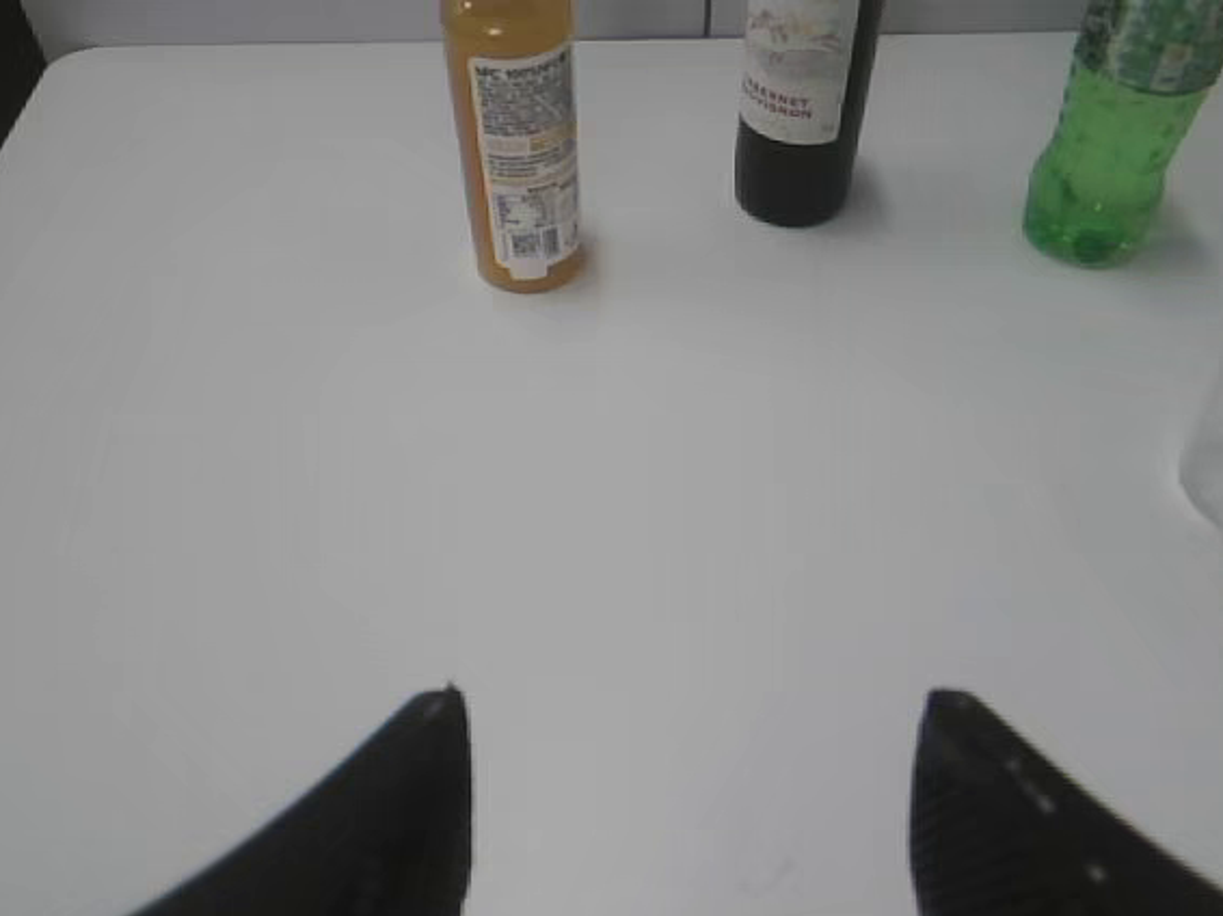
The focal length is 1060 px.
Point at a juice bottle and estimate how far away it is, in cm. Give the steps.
Location: (517, 145)
Edge pixels: (459, 148), (575, 143)
Size in pixels = √((575 - 459)² + (148 - 143)²) = 116 px
Real size ≈ 5.0 cm
Depth = focal length · real size / size in pixels = 1060 · 5.0 / 116 = 45.7 cm
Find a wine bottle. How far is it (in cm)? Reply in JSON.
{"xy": [800, 113], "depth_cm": 48.9}
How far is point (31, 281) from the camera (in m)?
0.502
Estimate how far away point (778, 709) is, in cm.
37.2
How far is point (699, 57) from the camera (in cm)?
64.7
